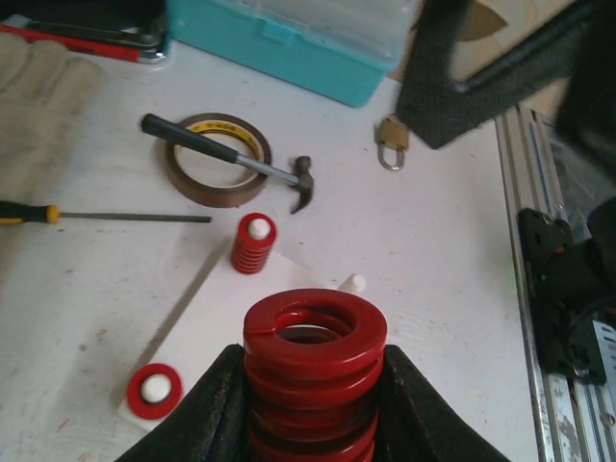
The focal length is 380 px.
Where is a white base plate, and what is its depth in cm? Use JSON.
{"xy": [210, 324], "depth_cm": 28.1}
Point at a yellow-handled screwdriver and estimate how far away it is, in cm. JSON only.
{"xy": [17, 217], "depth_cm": 26.3}
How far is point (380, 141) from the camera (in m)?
0.439
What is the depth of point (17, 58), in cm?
32.3
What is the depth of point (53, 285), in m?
0.273
